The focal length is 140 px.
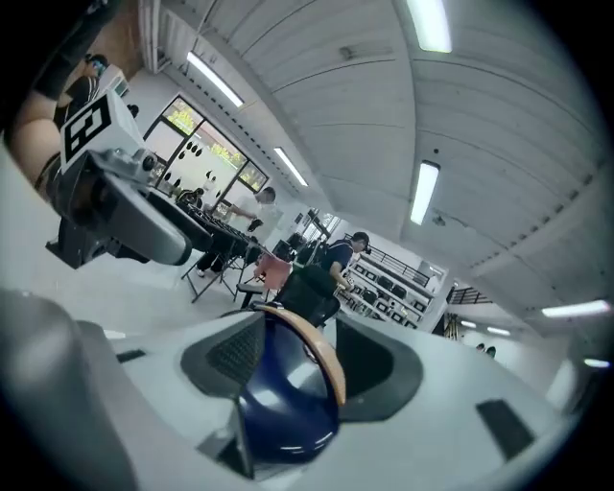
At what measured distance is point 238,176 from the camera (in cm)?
374.9

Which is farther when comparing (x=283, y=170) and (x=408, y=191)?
(x=283, y=170)

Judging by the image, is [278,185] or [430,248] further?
[278,185]

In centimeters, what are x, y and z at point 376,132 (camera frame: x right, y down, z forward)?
(90.9, -131.9, 135.5)

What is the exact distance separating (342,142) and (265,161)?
2678mm

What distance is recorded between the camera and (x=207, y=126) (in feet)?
8.400

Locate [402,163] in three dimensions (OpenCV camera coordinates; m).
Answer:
(1.313, -1.030, 1.492)

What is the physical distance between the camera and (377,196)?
8.049ft

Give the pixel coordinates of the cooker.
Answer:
(283,408)

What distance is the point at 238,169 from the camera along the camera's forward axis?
3614mm

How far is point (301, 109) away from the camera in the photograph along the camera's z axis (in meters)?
1.636

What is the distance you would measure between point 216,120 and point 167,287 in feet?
12.245

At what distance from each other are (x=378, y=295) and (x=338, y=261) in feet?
6.905

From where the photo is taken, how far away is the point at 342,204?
12.135 ft

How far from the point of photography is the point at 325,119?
5.252 feet

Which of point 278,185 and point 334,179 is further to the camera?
point 278,185

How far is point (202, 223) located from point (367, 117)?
6.828 ft

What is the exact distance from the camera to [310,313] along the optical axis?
1049 millimetres
